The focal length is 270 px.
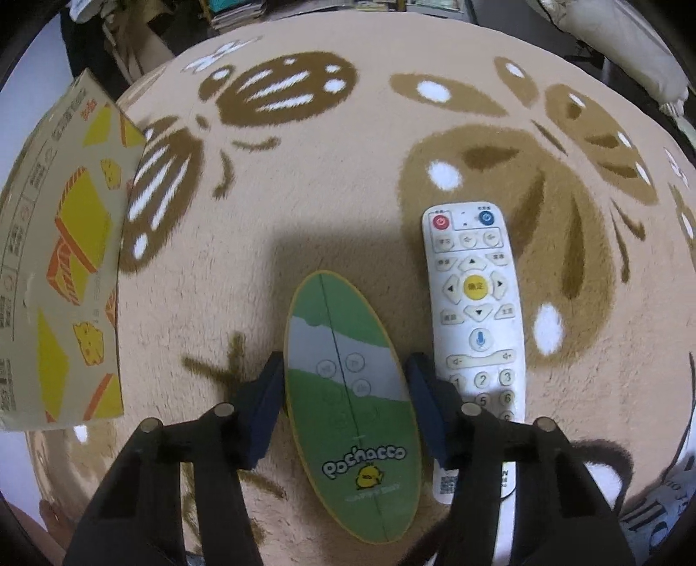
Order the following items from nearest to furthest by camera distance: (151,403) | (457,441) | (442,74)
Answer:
(457,441), (151,403), (442,74)

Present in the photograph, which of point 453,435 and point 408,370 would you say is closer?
point 453,435

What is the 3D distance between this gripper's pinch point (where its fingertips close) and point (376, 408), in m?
0.028

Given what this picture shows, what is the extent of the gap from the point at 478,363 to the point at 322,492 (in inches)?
3.56

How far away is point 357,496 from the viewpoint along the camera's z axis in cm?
9.6

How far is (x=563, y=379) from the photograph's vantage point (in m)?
0.105

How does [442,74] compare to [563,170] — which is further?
[442,74]

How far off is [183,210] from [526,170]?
8.85 inches

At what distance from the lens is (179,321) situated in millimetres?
130

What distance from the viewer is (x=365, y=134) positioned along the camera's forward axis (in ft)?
0.484

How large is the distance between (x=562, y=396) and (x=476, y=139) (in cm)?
16.5

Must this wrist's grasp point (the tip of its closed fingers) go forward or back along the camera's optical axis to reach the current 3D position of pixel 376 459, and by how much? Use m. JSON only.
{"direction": "back", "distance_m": 0.028}

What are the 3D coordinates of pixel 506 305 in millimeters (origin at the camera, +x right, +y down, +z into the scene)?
(68, 7, 102)

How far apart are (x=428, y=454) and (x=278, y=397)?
0.243ft

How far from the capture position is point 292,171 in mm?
145

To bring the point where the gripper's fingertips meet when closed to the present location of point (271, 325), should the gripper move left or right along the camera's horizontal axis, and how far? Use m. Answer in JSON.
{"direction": "left", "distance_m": 0.038}

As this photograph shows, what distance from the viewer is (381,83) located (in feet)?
0.524

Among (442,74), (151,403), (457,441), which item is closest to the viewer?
(457,441)

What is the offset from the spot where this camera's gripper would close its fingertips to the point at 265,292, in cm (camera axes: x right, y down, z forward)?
(-4.2, -3.5, 0.0)

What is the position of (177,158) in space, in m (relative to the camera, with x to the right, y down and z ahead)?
(-0.132, -0.100, 0.158)

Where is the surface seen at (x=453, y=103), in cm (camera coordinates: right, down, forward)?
(7.6, -13.5, 15.1)

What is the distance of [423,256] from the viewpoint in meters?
0.127

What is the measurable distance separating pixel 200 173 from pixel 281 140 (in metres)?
0.060

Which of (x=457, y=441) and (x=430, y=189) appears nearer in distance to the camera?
(x=457, y=441)

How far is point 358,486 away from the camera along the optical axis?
98 mm

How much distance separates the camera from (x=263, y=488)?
0.345 ft

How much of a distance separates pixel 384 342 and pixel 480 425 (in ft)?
0.186
